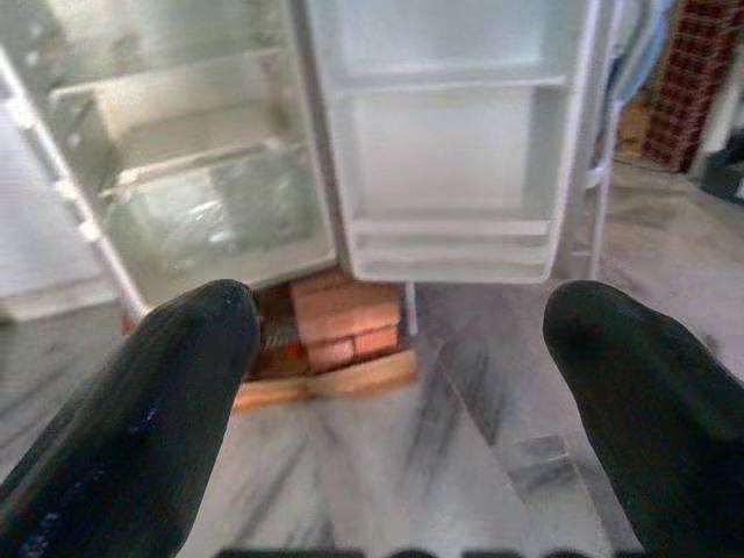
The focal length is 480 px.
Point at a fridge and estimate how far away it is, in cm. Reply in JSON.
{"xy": [254, 142], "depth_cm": 88.9}
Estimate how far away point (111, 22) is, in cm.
91.6
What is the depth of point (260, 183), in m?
0.944
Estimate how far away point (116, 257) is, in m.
0.841
